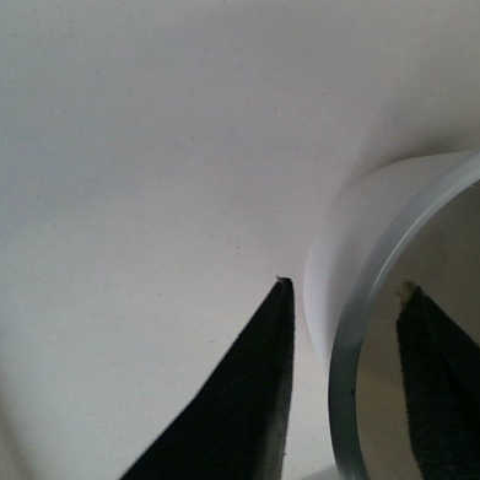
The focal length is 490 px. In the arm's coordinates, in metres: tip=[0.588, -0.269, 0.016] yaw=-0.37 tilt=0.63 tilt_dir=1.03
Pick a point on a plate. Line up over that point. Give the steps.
Plate: at (156, 75)
Going straight down, the gripper lands at: (343, 295)
Error right in the image ≈ -0.051 m
Error up in the image ≈ 0.066 m
Image right, in the arm's axes = (cos(yaw), sin(yaw)) = (cos(-0.37), sin(-0.37)) = (0.932, -0.362)
Image up, in the arm's axes = (-sin(yaw), cos(yaw)) = (0.362, 0.932)
Move = error right × image right + error up × image up = -0.051 × (0.932, -0.362) + 0.066 × (0.362, 0.932) = (-0.024, 0.080) m
New position = tip + move = (0.588, -0.269) + (-0.024, 0.080) = (0.564, -0.189) m
Distance to move = √((-0.024)² + 0.080²) = 0.084 m
Already lined up (within 0.02 m)? 0.084 ≥ 0.02, so no
